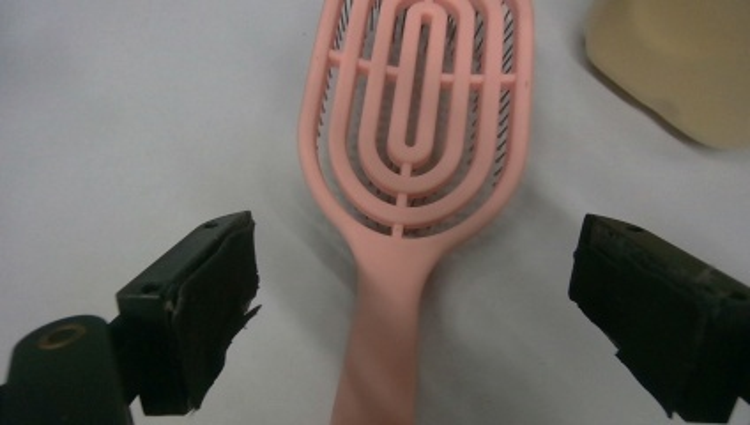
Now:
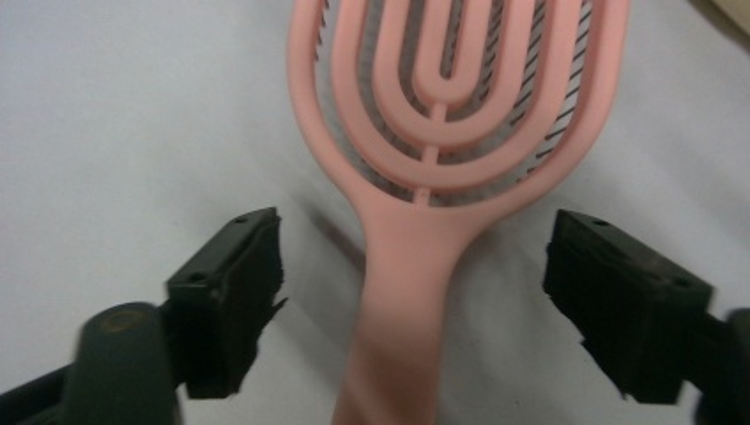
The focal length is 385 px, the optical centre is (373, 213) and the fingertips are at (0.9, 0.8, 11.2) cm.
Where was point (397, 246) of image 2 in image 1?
[380, 269]
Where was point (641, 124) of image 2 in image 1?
[572, 172]
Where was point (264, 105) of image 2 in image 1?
[280, 169]
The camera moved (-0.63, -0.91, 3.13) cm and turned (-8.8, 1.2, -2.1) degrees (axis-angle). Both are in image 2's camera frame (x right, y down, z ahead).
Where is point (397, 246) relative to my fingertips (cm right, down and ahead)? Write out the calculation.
Match in image 1: (380, 269)
Lens distortion: small
With the camera's turn undone = (380, 269) rotated by (8.8, -1.2, 2.1) degrees = (371, 210)
Disparity in y = 210 − 246 = -36 px
Pixels from centre = 210 − 213 = -3 px
Depth = (focal length × move down − pixels from centre × move ahead) / disparity = (385 × (-0.91) − (-3) × 3.13) / (-36) = (-350.35 − (-9.39)) / (-36) = -340.96 / (-36) = 9.5 cm
Right of the camera = (x − centre x) × depth / focal length = (397 − 373) × 9.5 / 385 = 0.6 cm
Down from the camera = (y − centre y) × depth / focal length = (246 − 213) × 9.5 / 385 = 0.8 cm
Offset = (right, down, depth) − fingertips = (0.6, 0.8, 9.5) − (0.9, 0.8, 11.2) = (-0.3, 0.0, -1.7) cm
Between the fingers? yes
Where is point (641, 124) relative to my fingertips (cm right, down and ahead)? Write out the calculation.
Match in image 1: (572, 172)
Lens distortion: small
With the camera's turn undone = (572, 172) rotated by (8.8, -1.2, 2.1) degrees = (570, 119)
Disparity in x = 570 − 641 = -71 px
Pixels from centre = 570 − 373 = 197 px
Depth = (focal length × move right − pixels from centre × move ahead) / disparity = (385 × (-0.63) − 197 × 3.13) / (-71) = (-242.55 − 616.61) / (-71) = -859.16 / (-71) = 12.1 cm
Right of the camera = (x − centre x) × depth / focal length = (641 − 373) × 12.1 / 385 = 8.4 cm
Down from the camera = (y − centre y) × depth / focal length = (124 − 213) × 12.1 / 385 = -2.8 cm
Offset = (right, down, depth) − fingertips = (8.4, -2.8, 12.1) − (0.9, 0.8, 11.2) = (7.5, -3.6, 0.9) cm
Between the fingers? no
